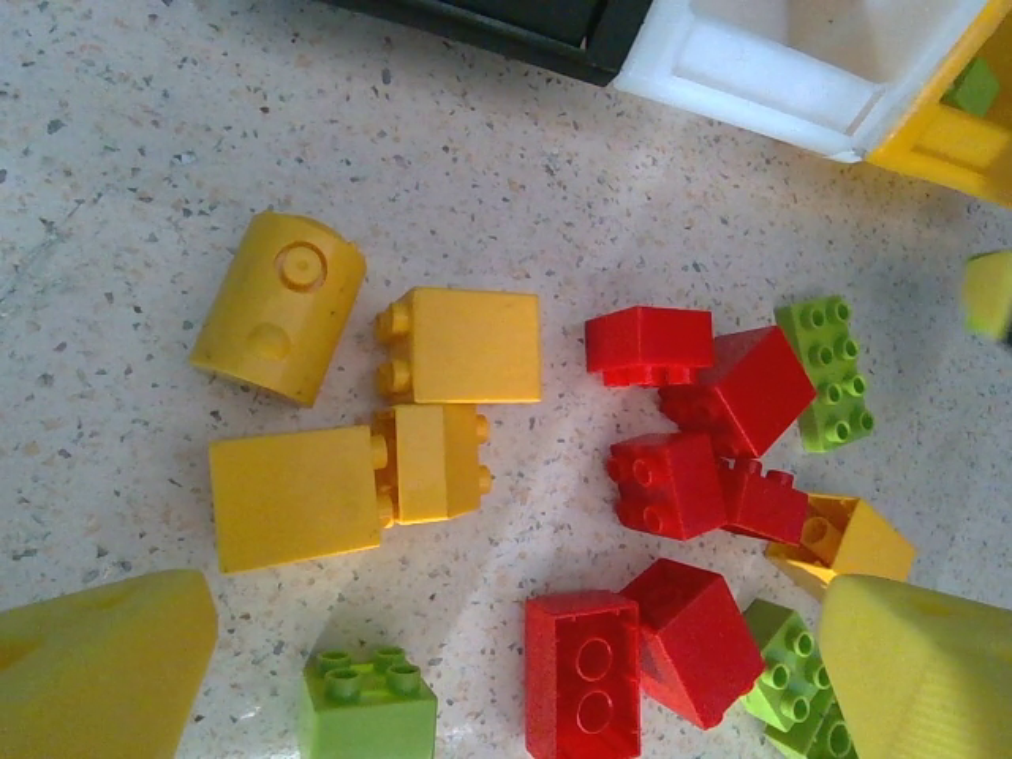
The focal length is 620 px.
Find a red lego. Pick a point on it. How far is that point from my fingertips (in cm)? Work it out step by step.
Where the fingertips would meet: pixel (514, 604), depth: about 9.3 cm
Red lego: pixel (581, 636), depth: about 19.0 cm
Ahead = object depth - fingertip depth = 19.0 - 9.3 = 9.7 cm
Right of the fingertips: about 2.2 cm
Down from the fingertips: about 4.6 cm
Total distance = sqrt(ahead^2 + right^2 + down^2) = sqrt(9.7^2 + 2.2^2 + 4.6^2) = 11.0 cm
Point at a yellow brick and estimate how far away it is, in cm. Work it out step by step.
Pixel: (462, 347)
Edge pixels: (386, 345), (539, 345)
Span in pixels = 539 - 386 = 153 px
Real span: about 4.5 cm
Depth = focal length * real span / span in pixels = 620 * 4.5 / 153 = 18.2 cm
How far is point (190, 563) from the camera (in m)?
0.17
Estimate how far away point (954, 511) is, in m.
0.30
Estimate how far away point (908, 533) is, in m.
0.29
